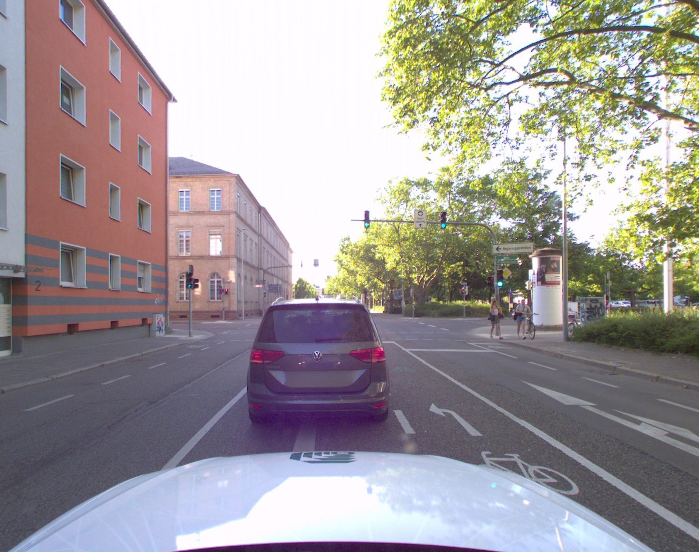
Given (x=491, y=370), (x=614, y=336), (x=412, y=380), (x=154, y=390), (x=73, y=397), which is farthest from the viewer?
(x=614, y=336)

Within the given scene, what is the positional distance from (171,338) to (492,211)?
3220cm

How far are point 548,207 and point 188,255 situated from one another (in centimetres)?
3500

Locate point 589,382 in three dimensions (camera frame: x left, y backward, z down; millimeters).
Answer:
(-4761, -8256, 2120)

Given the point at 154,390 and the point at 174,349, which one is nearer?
the point at 154,390

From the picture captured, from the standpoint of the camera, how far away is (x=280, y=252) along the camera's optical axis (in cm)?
6844

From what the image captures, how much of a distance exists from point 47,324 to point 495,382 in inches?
477

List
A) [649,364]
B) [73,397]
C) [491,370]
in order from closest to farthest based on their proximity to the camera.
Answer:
[73,397] → [491,370] → [649,364]

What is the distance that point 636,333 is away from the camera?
12304mm

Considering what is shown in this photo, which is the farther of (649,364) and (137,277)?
(137,277)

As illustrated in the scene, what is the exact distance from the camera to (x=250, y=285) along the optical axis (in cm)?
4358

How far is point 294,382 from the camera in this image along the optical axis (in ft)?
14.4

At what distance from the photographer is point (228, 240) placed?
36.7m

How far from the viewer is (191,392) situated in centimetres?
668

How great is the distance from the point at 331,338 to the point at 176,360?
8019 millimetres

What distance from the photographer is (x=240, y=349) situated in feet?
44.2

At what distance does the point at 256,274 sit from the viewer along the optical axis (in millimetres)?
46956

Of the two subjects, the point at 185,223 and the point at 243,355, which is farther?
the point at 185,223

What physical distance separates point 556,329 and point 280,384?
781 inches

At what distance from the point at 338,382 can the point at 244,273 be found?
37.6m

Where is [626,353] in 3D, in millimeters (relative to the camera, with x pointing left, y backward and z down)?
(-7877, -11997, 2219)

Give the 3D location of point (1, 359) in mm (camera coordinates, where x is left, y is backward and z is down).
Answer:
(9015, -9365, 2108)

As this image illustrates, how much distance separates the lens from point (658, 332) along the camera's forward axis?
467 inches
